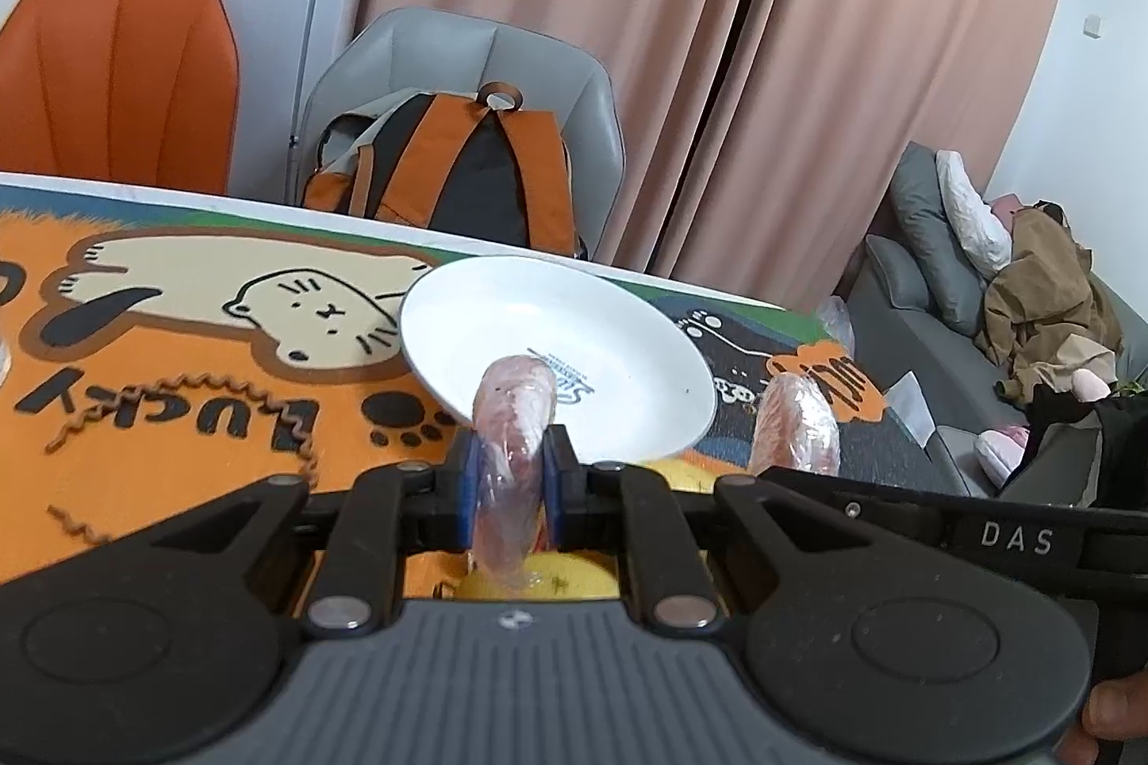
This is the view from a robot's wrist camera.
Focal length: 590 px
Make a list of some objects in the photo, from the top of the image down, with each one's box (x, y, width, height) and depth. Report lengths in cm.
gray chair: [291, 8, 333, 248]; 84.4 cm
orange and black backpack: [303, 83, 281, 173]; 77.2 cm
gray cushion: [889, 143, 95, 196]; 164.6 cm
gray cushion: [865, 235, 65, 76]; 176.8 cm
white plate: [400, 256, 316, 207]; 40.5 cm

